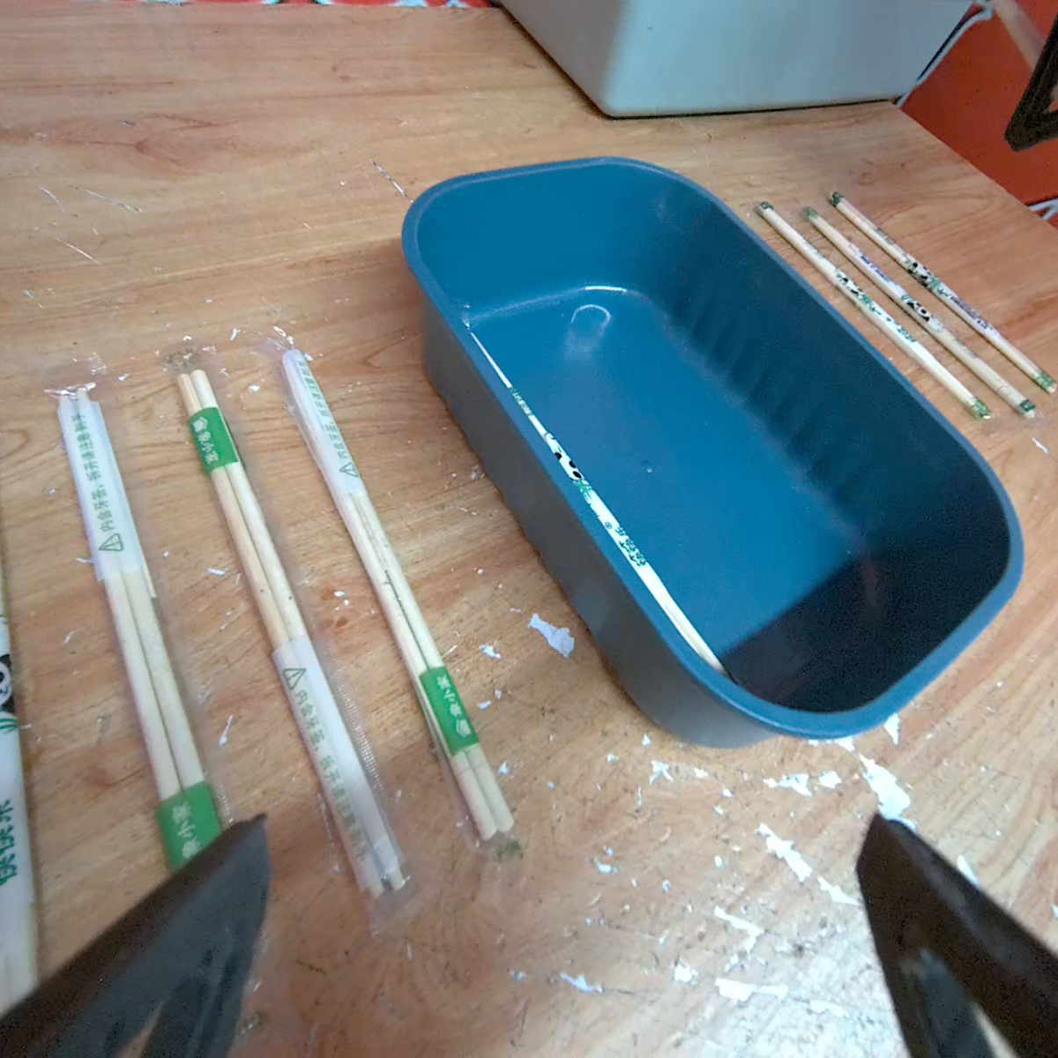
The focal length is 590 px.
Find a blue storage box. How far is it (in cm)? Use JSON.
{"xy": [816, 512], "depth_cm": 28.0}
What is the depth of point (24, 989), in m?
0.142
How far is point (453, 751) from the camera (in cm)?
18.8
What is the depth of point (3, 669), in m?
0.172
